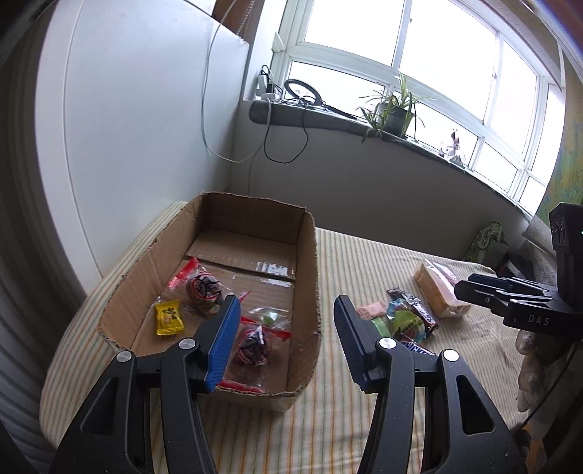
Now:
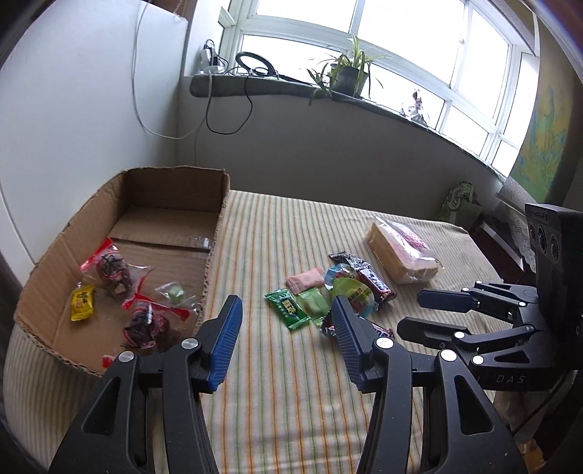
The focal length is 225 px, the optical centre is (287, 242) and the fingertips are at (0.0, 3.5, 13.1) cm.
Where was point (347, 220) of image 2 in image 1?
[398, 259]
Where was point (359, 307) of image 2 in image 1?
[412, 334]
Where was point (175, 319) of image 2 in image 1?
[276, 340]
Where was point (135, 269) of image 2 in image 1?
[226, 291]
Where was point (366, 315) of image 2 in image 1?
[417, 341]
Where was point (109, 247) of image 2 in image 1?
[198, 267]
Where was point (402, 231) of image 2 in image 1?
[444, 272]
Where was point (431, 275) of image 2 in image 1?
[465, 311]
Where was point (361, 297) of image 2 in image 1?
[415, 326]
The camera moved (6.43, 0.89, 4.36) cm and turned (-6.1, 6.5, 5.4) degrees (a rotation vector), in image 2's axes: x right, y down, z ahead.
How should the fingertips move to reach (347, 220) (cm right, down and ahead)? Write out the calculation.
Match in image 1: (398, 259)
Lens distortion: too large to triangulate
Estimated depth ≈ 36.2 cm
Right of the camera ≈ 9.9 cm
Down from the camera ≈ -3.8 cm
Offset = (right, down, depth) − fingertips = (9.9, -3.8, 36.2) − (0.0, 3.5, 13.1) = (9.9, -7.3, 23.1) cm
Between the fingers? no
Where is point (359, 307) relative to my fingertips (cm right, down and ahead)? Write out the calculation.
Match in image 1: (412, 334)
Lens distortion: too large to triangulate
Estimated depth ≈ 21.3 cm
Right of the camera ≈ 7.2 cm
Down from the camera ≈ 6.5 cm
Offset = (right, down, depth) − fingertips = (7.2, 6.5, 21.3) − (0.0, 3.5, 13.1) = (7.2, 3.0, 8.2) cm
Between the fingers? no
